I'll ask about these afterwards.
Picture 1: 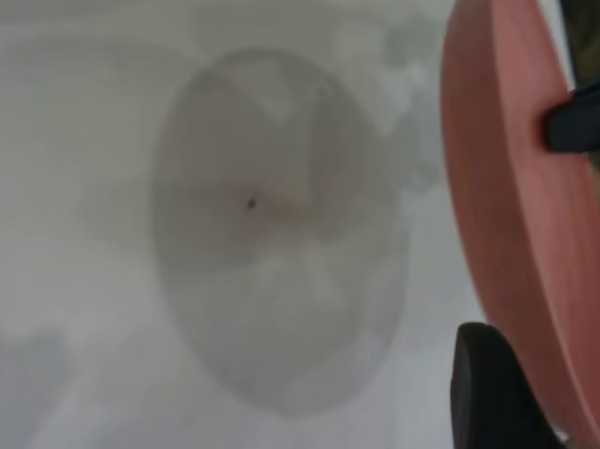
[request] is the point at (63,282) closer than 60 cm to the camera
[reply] yes
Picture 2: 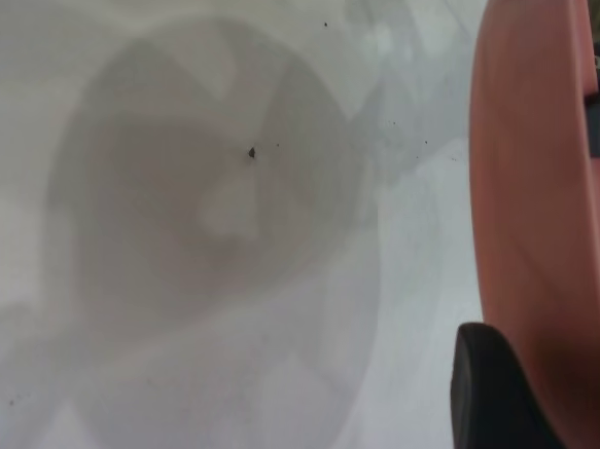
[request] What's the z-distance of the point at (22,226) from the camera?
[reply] The camera is 20.2 cm from the point at (22,226).
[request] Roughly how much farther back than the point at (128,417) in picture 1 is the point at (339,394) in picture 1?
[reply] By about 9.2 cm.
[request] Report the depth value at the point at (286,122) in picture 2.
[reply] Its depth is about 30.7 cm.
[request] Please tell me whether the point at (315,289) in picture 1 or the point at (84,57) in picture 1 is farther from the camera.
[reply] The more distant is the point at (315,289) in picture 1.
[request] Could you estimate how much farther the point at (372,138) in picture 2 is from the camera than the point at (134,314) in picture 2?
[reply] It's 13.5 cm deeper.
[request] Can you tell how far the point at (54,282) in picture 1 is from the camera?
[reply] The depth is 25.8 cm.
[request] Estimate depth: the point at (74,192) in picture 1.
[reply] Roughly 26.9 cm.
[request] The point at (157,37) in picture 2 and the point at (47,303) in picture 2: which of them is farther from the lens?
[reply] The point at (157,37) in picture 2 lies farther out.
